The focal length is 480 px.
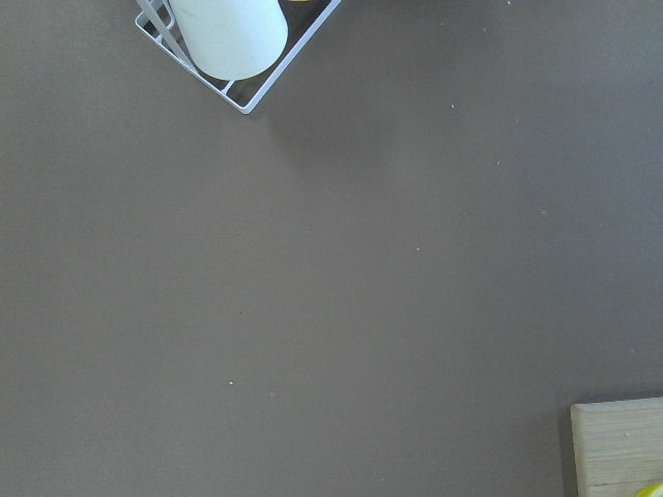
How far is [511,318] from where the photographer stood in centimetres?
42.6

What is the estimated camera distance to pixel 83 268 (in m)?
0.435

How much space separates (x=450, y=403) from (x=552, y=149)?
0.803 feet

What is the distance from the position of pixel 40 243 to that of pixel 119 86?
0.528 feet

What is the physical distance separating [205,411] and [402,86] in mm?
341

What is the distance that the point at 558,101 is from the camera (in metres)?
0.437

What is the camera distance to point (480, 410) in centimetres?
42.2

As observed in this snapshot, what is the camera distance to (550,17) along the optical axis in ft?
1.448

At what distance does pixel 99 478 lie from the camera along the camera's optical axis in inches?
16.68

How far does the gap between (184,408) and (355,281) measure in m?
0.189

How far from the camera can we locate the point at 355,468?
42.1 cm

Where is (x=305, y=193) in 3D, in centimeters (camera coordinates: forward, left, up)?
(43.6, 2.4, 5.3)

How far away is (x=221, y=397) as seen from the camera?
0.426m

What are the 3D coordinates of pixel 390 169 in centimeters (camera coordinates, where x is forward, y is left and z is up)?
(43.6, -5.2, 7.4)

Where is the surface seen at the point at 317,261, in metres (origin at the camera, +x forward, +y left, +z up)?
(0.432, 0.013, -0.009)

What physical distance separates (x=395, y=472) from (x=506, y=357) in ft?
0.458

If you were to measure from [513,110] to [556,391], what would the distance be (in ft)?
0.833

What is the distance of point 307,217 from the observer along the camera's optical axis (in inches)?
17.10
